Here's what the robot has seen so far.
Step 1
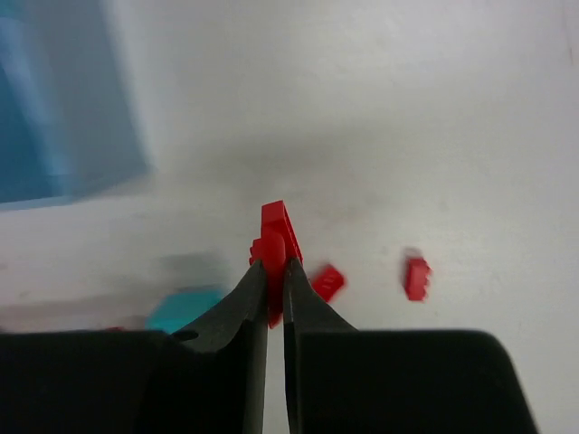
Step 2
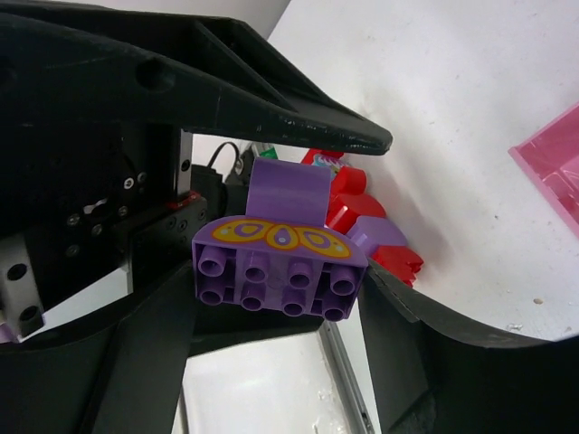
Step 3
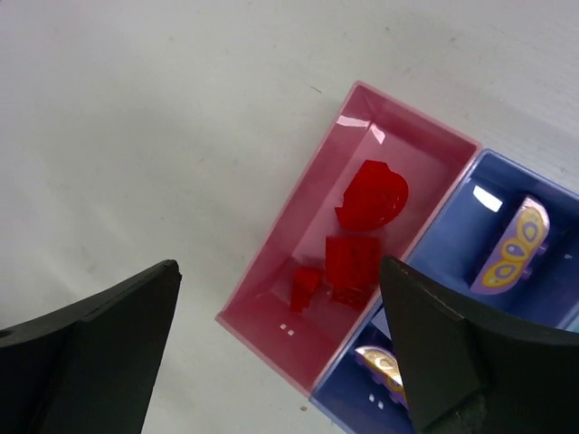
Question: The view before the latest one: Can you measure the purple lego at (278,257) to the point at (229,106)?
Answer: About 5.3 centimetres, straight-line.

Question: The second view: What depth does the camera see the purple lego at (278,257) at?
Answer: I'd say 12.6 centimetres.

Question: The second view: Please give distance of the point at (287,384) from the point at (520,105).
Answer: That's roughly 41.7 centimetres.

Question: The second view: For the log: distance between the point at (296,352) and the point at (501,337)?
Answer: Looks like 43.6 centimetres.

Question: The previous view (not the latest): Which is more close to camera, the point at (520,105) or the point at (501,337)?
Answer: The closer one is the point at (501,337).

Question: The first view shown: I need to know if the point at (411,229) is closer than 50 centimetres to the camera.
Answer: yes

